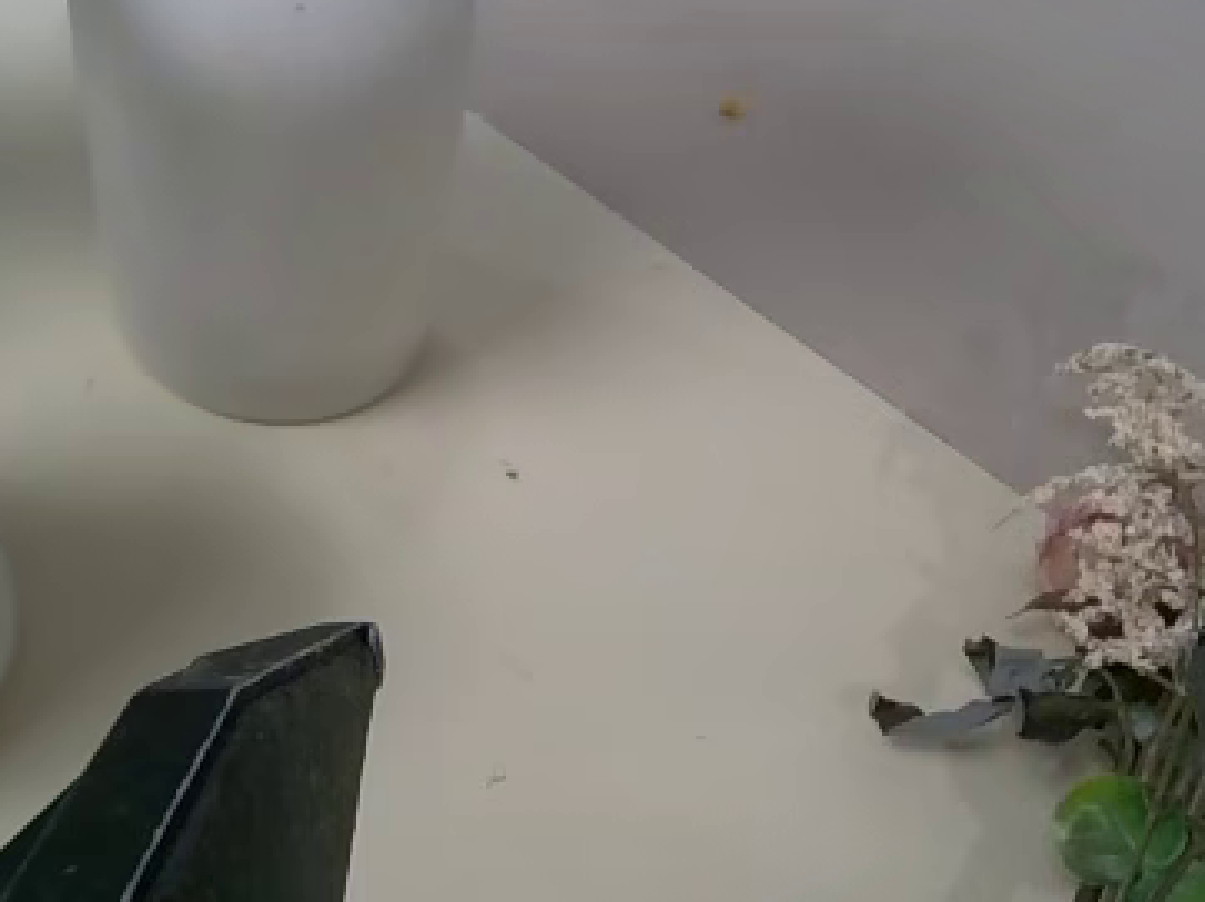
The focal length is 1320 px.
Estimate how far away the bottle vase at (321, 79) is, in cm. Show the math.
Physical size ≈ 7.4 cm
Opposite edges: (78, 79), (467, 79)
Size in the image = 467 - 78 = 389 px
Distance from the camera = focal length × physical size / size in the image = 1320 × 7.4 / 389 = 25.1 cm
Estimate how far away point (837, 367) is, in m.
0.383
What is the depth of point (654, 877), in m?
0.280
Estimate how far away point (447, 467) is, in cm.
32.5
